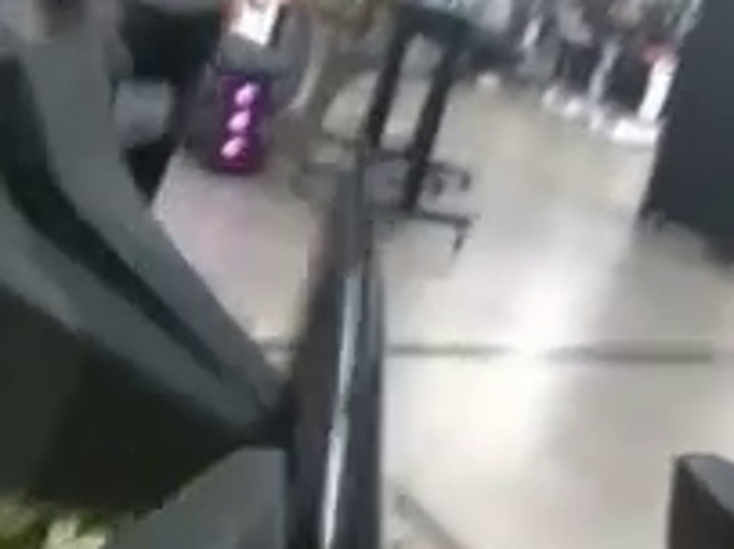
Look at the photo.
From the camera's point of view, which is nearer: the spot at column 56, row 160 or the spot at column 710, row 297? the spot at column 56, row 160
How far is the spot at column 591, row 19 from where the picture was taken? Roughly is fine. 5.4 m
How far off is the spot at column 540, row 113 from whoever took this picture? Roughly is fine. 5.5 m
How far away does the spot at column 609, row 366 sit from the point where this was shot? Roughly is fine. 3.7 m
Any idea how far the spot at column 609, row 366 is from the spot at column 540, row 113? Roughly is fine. 2.0 m
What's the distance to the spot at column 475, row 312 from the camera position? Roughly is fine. 3.9 m
